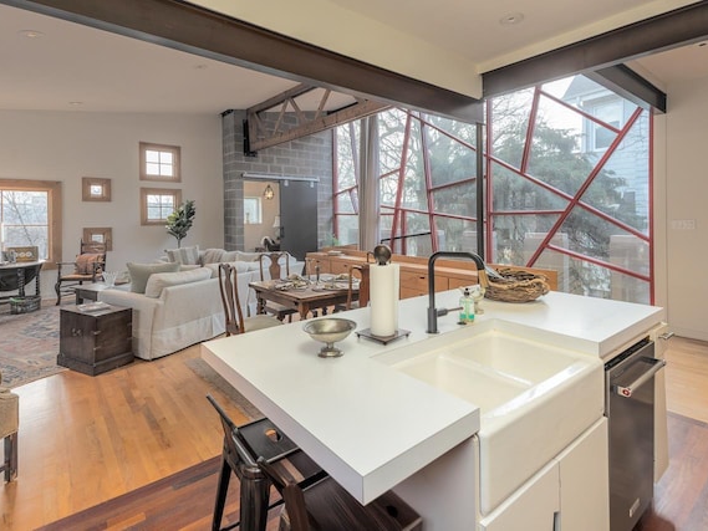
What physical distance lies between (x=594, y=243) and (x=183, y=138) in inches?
285

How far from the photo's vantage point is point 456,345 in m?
1.59

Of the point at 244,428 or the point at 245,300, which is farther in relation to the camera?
the point at 245,300

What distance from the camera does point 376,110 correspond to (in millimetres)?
5215

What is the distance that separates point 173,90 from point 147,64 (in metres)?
1.33

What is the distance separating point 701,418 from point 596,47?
256 centimetres

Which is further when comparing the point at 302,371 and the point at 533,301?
the point at 533,301

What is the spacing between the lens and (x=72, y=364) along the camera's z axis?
369 cm

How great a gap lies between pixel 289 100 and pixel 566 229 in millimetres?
4803

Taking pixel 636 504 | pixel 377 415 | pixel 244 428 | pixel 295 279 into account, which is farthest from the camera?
pixel 295 279

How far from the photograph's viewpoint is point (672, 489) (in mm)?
2002

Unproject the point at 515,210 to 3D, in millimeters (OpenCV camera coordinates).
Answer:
(2323, -786, 5837)

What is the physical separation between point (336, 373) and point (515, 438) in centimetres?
50

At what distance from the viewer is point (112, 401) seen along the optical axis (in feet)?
9.98

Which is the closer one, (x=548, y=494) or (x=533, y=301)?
(x=548, y=494)

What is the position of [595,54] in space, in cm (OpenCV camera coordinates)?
(164, -144, 276)

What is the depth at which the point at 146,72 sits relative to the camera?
15.8 ft

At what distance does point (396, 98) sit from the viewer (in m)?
2.99

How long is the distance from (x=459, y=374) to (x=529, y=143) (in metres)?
5.10

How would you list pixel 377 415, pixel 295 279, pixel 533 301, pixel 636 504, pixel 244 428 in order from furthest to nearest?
1. pixel 295 279
2. pixel 533 301
3. pixel 636 504
4. pixel 244 428
5. pixel 377 415

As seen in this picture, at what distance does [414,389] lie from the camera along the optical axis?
1070 mm

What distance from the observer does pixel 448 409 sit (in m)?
0.95

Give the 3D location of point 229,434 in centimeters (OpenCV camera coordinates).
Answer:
(-36, 49, 117)
